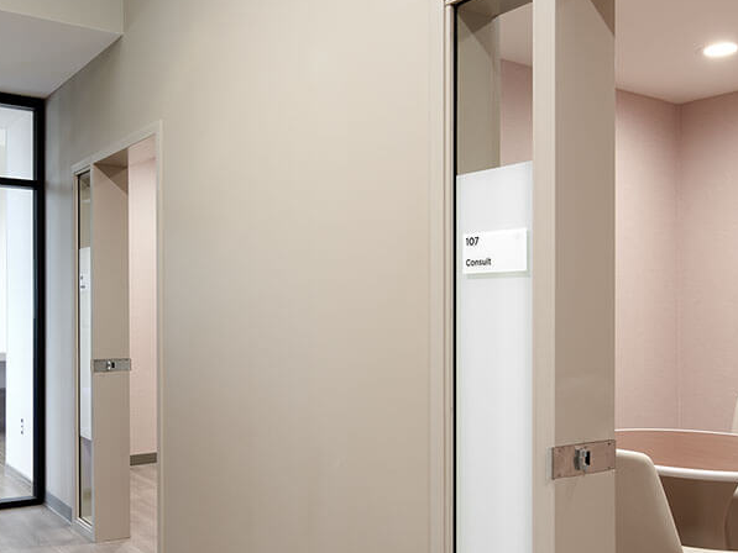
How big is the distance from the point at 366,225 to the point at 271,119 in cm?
68

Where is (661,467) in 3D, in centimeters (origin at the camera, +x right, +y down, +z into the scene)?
(108, 72, 313)

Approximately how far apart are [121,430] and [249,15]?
7.87ft

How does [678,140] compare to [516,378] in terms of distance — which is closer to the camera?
[516,378]

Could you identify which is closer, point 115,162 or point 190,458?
point 190,458

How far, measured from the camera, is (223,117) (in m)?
3.01

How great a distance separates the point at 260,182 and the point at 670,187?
3.76 m

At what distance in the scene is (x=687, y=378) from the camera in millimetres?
5626

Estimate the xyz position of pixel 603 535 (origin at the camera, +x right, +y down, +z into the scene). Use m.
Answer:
(0.52, 0.59, 1.86)

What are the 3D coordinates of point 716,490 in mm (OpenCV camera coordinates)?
(1455, 917, 3567)

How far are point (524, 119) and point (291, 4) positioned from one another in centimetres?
209

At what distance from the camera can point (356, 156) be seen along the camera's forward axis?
2.31 metres

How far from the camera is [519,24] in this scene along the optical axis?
8.45 ft

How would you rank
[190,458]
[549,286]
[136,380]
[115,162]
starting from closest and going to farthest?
[549,286]
[190,458]
[115,162]
[136,380]

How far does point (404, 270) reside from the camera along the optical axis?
2.11 meters

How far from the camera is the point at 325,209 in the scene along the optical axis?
95.9 inches

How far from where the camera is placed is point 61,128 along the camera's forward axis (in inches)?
189

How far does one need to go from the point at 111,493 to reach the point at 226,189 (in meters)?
2.08

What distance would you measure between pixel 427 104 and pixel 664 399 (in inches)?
163

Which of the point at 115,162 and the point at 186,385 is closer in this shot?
the point at 186,385

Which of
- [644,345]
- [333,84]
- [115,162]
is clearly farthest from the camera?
[644,345]

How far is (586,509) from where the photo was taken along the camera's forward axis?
71.1 inches

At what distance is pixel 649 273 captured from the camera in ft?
18.1
